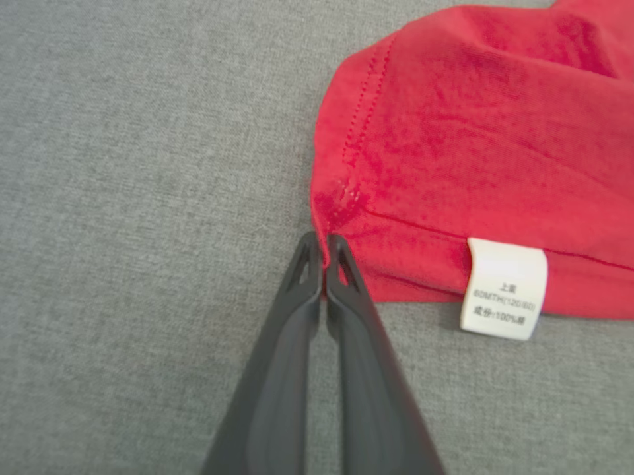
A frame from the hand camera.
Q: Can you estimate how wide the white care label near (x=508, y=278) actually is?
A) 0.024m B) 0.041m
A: A
